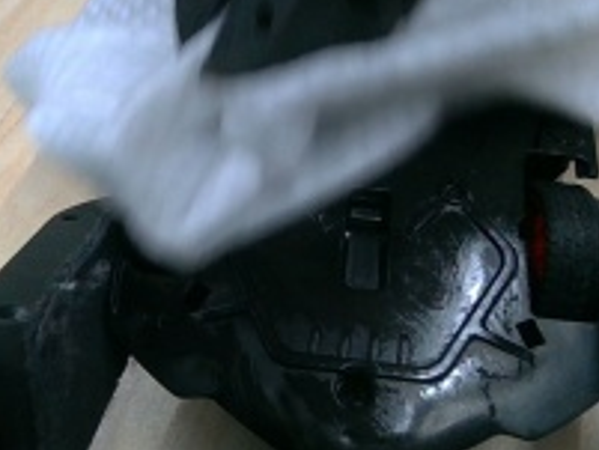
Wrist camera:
The distance from the camera to the spot at pixel (219, 281) is 7.9 cm.
The distance from the camera to the spot at pixel (22, 263) is 7.2 cm.
The distance from the camera to the spot at pixel (7, 114) is 15.3 cm.
